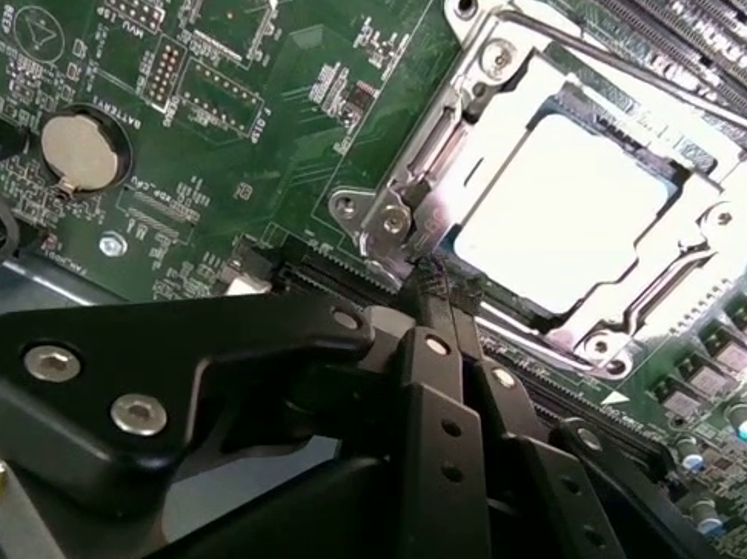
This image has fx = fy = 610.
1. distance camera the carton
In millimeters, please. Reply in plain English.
There isn't a carton in this view.
2. the round coin battery how wide
In millimeters, please. Reply in plain English.
To grasp the round coin battery, the gripper must open about 22 millimeters.
